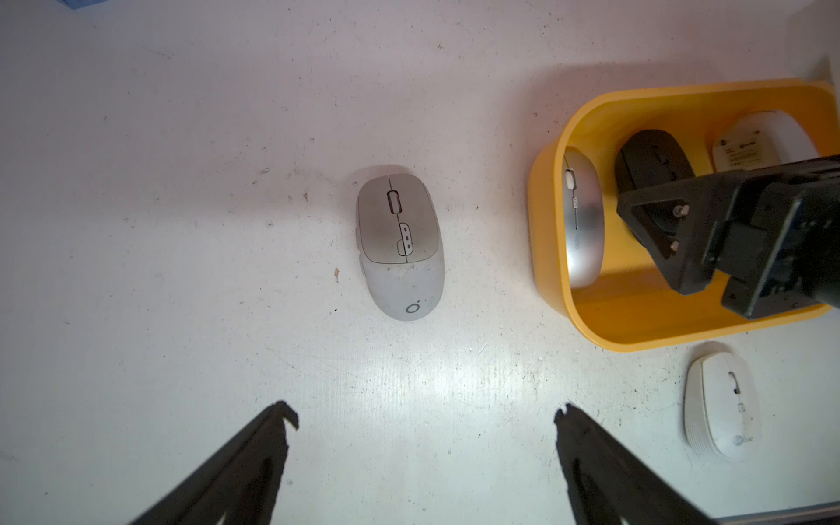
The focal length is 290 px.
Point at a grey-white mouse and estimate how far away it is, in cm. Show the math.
Pixel: (398, 232)
Endpoints: (360, 254), (441, 241)
Apparent size = √((441 − 360)² + (254 − 241)²) = 82 px
Physical size ≈ 6.0 cm
Depth = focal length × physical size ÷ apparent size = 290 × 6.0 ÷ 82 = 21.2 cm
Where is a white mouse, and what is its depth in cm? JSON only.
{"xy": [722, 400], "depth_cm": 26.7}
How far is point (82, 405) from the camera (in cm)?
22.3
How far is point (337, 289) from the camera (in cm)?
24.0
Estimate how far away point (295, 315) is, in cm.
23.8
